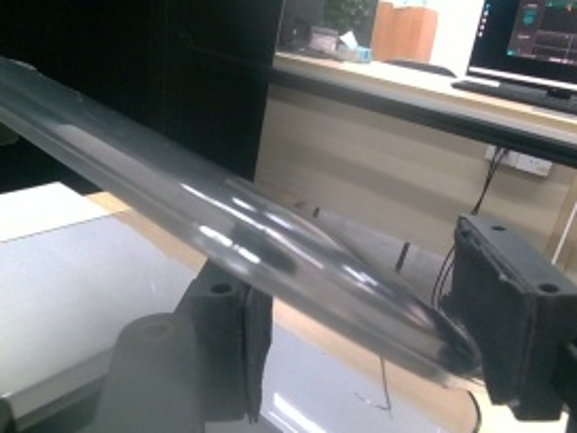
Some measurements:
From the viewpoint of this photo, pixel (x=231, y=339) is 0.073 m away.
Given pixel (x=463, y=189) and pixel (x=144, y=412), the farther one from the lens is pixel (x=463, y=189).
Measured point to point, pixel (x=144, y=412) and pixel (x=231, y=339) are 0.022 m apart.
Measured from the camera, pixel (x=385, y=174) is 1.477 m away.
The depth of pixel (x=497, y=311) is 0.078 m.
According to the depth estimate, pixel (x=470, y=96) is 1.293 m from the camera.
